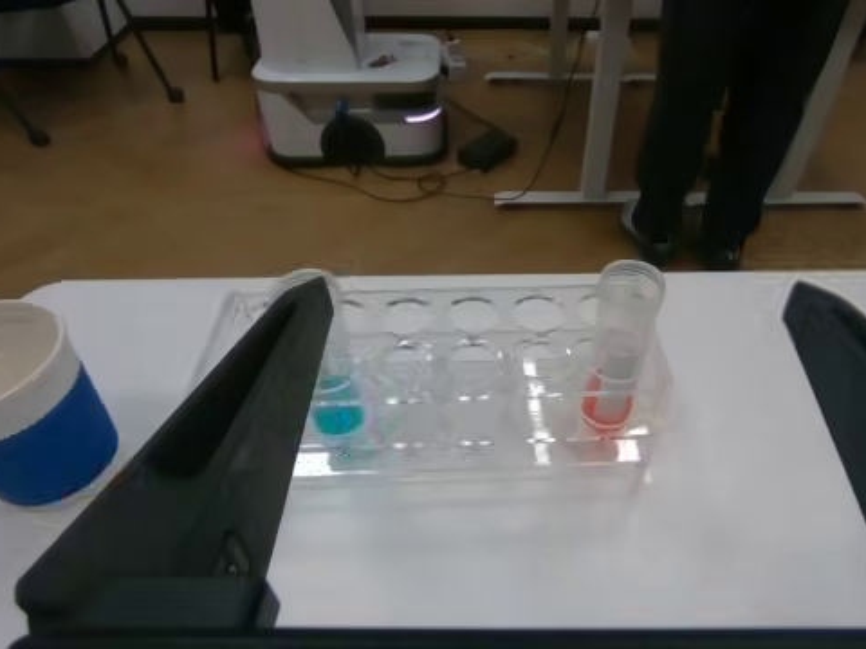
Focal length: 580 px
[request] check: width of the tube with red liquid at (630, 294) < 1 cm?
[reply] no
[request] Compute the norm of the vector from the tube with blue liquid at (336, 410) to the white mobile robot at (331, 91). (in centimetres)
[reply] 169.8 cm
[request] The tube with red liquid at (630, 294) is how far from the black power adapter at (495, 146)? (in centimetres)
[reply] 178.0 cm
